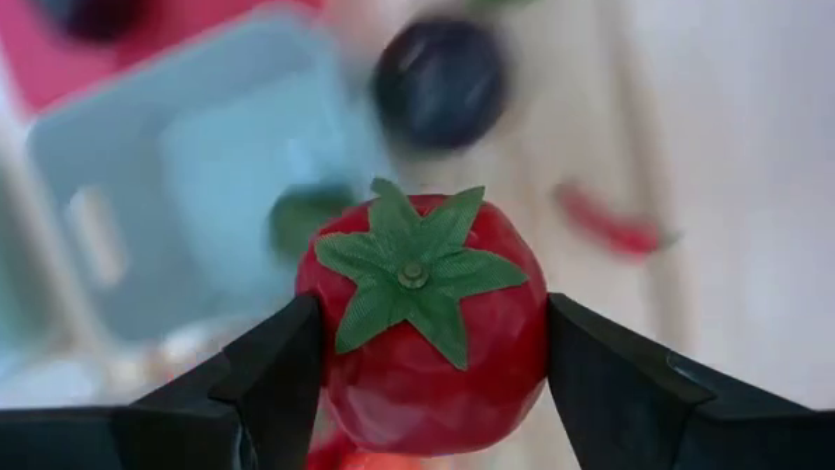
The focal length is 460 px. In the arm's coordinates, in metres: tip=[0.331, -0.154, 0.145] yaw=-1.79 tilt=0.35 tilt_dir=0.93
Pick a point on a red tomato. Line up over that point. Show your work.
Red tomato: at (421, 326)
Going straight down, the gripper lands at: (433, 318)
Offset right in the image ≈ 0.002 m
Offset up in the image ≈ 0.006 m
Image right, in the arm's axes = (cos(yaw), sin(yaw)) = (cos(-1.79), sin(-1.79)) = (-0.217, -0.976)
Image up, in the arm's axes = (-sin(yaw), cos(yaw)) = (0.976, -0.217)
Move = offset right × image right + offset up × image up = 0.002 × (-0.217, -0.976) + 0.006 × (0.976, -0.217) = (0.005, -0.003) m
Goal = tip + move = (0.331, -0.154) + (0.005, -0.003) = (0.336, -0.157) m
Distance to move = √(0.005² + (-0.003)²) = 0.006 m
Already lined up (within 0.02 m)? 0.006 < 0.02, so yes
